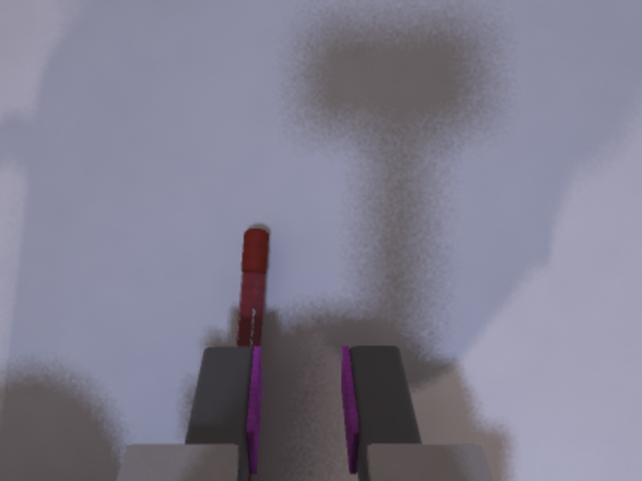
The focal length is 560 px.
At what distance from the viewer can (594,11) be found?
0.179 metres

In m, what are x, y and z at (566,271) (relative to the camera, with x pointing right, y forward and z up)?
(0.069, 0.164, -0.008)

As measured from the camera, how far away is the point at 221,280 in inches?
7.45

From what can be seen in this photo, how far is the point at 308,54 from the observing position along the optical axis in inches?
7.92

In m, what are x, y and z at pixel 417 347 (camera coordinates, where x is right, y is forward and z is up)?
(0.028, 0.169, -0.031)

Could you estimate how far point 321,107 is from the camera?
19.5 centimetres

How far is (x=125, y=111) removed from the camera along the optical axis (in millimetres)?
216

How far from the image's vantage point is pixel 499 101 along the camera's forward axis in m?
0.180

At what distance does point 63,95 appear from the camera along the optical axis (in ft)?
0.742

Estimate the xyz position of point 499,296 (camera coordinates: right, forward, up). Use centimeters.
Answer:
(5.1, 16.7, -1.6)

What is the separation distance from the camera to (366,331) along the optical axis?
0.174 meters

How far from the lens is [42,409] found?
0.639 feet
